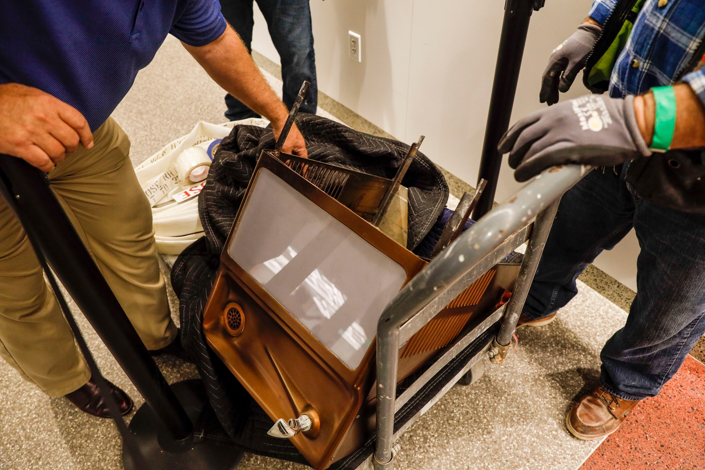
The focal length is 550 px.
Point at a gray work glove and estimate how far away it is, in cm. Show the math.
Position in the image: (574, 135)
Opposite edges: (499, 149), (637, 125)
Size in the image = √((637 − 499)² + (149 − 125)²) = 140 px
Actual size ≈ 20.3 cm
Depth = focal length × actual size ÷ size in the image = 550 × 20.3 ÷ 140 = 79.8 cm
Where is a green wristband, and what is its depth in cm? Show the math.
Position in the image: (663, 118)
Opposite edges: (662, 151), (665, 86)
Size in the image = √((665 − 662)² + (151 − 86)²) = 65 px
Actual size ≈ 9.3 cm
Depth = focal length × actual size ÷ size in the image = 550 × 9.3 ÷ 65 = 78.7 cm
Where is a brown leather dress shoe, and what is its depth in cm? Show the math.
Position in the image: (598, 414)
Opposite edges: (567, 428), (639, 400)
Size in the image = √((639 − 567)² + (428 − 400)²) = 77 px
Actual size ≈ 20.2 cm
Depth = focal length × actual size ÷ size in the image = 550 × 20.2 ÷ 77 = 144.3 cm
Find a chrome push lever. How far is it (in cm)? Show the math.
Position in the image: (290, 427)
Opposite edges: (267, 433), (312, 421)
Size in the image = √((312 − 267)² + (433 − 421)²) = 47 px
Actual size ≈ 8.5 cm
Depth = focal length × actual size ÷ size in the image = 550 × 8.5 ÷ 47 = 99.5 cm
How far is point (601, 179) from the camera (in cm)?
129.6
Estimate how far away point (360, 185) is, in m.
1.276
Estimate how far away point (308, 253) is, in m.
1.075
